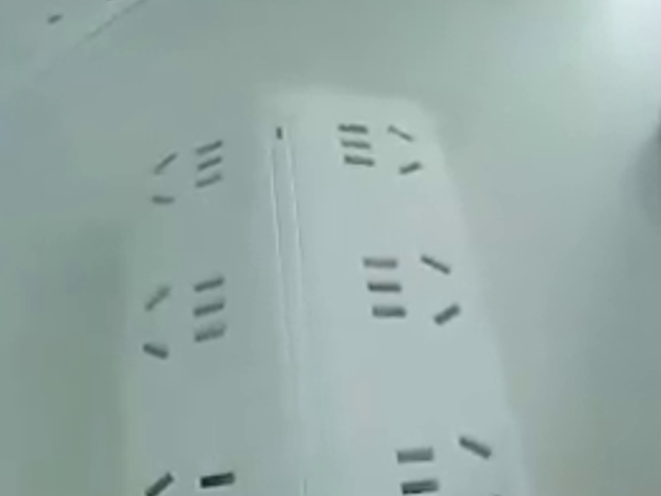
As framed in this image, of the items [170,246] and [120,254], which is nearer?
[170,246]

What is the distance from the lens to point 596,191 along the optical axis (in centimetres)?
17.4

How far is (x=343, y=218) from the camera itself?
0.383 feet

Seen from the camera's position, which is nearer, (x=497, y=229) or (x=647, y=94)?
(x=497, y=229)

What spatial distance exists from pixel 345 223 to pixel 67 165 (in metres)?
0.119

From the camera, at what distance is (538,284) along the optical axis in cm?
15.3

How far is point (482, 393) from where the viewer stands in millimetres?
104

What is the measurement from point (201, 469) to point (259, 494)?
0.040 ft

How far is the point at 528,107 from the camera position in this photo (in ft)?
0.642

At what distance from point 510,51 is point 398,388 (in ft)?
0.578

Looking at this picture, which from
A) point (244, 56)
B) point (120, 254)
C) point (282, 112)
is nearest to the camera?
point (282, 112)

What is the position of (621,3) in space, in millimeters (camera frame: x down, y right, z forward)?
(-149, 163, 254)

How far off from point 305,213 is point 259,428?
0.047 metres

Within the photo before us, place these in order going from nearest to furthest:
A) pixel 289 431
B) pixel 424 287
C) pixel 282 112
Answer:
pixel 289 431 < pixel 424 287 < pixel 282 112

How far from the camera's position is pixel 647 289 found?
153 mm

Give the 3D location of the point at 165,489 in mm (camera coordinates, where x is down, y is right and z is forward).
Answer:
(44, -31, 89)

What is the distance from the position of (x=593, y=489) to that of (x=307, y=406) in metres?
0.086

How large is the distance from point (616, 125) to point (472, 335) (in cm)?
13.9

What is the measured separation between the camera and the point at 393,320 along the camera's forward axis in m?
0.107

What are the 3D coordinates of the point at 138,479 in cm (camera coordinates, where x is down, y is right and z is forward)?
(4.3, -3.7, 9.1)

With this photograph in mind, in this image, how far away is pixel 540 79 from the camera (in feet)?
0.676

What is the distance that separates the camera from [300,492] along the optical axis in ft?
0.280

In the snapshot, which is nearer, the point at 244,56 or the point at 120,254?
the point at 120,254
